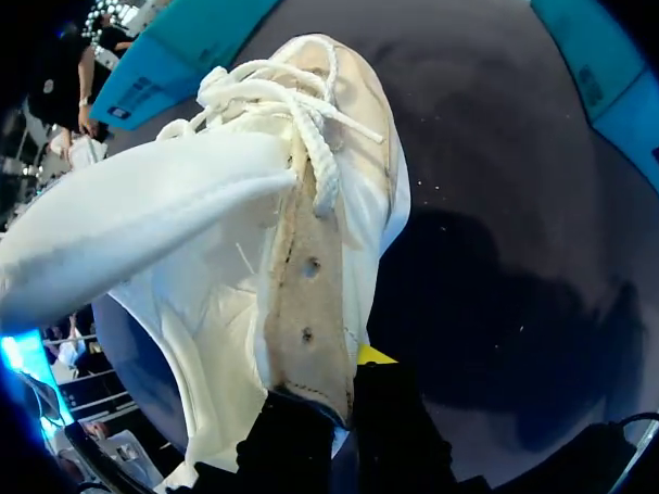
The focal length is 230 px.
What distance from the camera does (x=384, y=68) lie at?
14.5 centimetres

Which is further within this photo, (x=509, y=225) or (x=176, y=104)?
(x=176, y=104)

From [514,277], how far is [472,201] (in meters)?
0.057

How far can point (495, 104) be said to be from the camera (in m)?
0.115

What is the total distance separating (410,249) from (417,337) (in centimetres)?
5.7

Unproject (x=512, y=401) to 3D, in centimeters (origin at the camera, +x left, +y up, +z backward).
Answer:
(-13.6, -11.6, -9.9)

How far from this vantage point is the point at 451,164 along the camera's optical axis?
0.128 meters

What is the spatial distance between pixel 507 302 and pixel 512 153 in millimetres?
103

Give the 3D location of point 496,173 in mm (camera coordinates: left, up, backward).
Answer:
(-110, 51, -117)

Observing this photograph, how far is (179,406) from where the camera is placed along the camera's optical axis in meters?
0.219

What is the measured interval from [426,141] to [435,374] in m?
0.158

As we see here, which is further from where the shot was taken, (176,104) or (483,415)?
(176,104)

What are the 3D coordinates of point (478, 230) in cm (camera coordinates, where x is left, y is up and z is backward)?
(-9.2, 1.1, -12.1)

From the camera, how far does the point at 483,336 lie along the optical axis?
0.115m

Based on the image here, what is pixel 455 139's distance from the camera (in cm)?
12.7

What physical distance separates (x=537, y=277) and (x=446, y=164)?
99 mm

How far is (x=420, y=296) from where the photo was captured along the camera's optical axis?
0.430 feet

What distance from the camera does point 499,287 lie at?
114mm

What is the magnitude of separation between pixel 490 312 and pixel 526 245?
5.0 centimetres

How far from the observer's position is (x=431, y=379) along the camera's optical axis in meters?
0.124

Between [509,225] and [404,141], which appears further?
[404,141]
